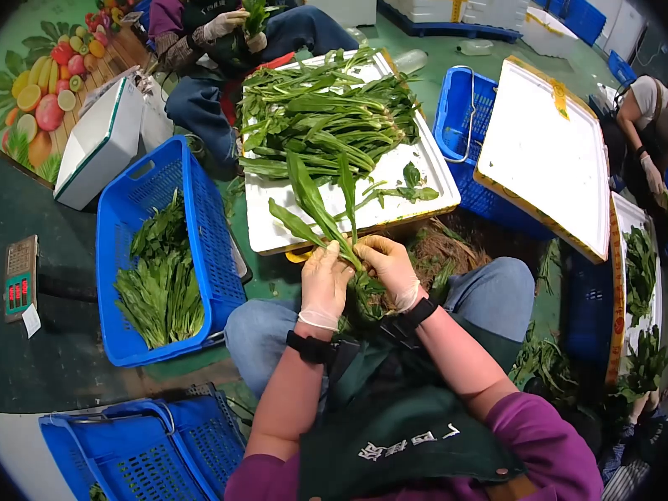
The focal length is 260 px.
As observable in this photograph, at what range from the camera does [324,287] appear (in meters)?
0.369

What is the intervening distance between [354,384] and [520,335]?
328mm

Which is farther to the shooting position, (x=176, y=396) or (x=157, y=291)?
(x=176, y=396)

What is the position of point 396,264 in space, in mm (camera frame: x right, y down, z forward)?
(96, 21, 387)

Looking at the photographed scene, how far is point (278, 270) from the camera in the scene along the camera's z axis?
878mm

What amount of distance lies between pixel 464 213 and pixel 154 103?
1.526m

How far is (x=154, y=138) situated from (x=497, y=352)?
143.1 centimetres

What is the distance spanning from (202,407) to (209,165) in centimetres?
100.2

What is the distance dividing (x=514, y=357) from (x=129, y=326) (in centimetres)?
98.2

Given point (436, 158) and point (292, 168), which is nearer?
point (292, 168)

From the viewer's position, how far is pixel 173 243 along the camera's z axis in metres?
0.686

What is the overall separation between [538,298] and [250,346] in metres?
0.975

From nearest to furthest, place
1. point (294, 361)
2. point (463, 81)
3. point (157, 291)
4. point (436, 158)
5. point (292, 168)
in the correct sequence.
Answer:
point (294, 361), point (292, 168), point (436, 158), point (157, 291), point (463, 81)

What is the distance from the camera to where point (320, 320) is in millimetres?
356

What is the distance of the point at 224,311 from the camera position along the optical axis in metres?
0.546

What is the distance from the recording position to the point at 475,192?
67.3 centimetres

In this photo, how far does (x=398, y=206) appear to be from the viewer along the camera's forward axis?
52.8cm

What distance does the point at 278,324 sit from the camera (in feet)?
1.332

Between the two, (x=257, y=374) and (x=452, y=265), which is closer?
(x=257, y=374)

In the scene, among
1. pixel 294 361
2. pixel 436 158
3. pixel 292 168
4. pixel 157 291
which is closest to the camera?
pixel 294 361

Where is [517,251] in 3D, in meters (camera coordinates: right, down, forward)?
(0.673, 0.005, 0.767)

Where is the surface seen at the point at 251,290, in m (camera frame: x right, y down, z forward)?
(-0.289, 0.140, 0.864)

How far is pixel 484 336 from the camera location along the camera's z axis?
1.235ft
